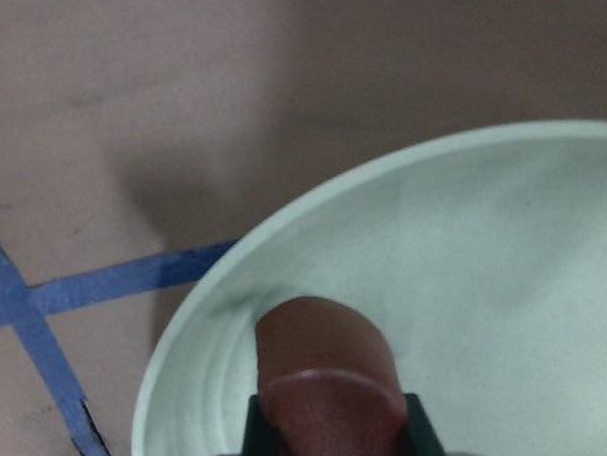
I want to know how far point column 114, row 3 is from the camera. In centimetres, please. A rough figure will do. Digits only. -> 12
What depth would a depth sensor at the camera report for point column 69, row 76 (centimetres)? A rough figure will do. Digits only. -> 13
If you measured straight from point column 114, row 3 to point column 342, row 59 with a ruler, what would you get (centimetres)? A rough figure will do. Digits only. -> 5
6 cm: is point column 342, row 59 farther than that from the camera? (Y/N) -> Y.
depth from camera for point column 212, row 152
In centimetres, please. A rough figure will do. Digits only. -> 14
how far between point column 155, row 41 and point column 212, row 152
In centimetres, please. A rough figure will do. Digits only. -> 3
